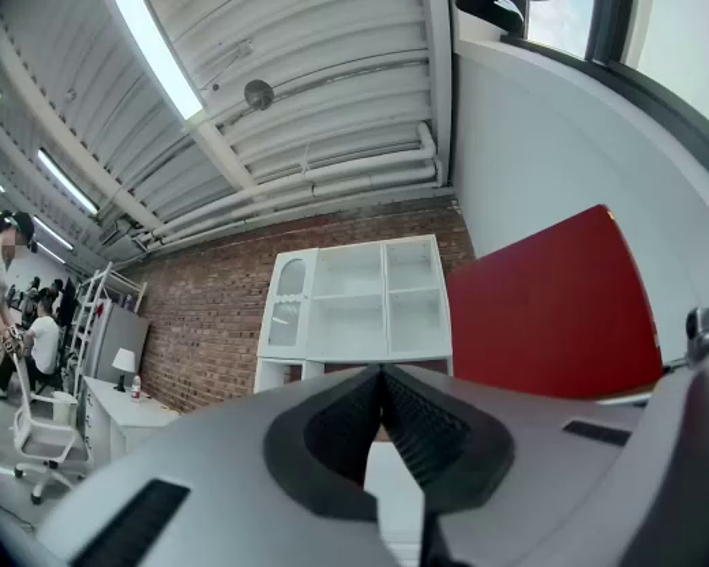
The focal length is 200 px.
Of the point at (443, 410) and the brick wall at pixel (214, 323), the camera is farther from the brick wall at pixel (214, 323).
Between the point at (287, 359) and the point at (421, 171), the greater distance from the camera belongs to the point at (421, 171).
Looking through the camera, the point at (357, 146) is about 5.0ft away.
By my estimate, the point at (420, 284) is 4.0ft from the camera.
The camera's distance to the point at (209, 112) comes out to 3.9ft.
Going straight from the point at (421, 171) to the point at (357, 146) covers 2.1ft.
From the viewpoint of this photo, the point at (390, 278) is 4.2ft away.
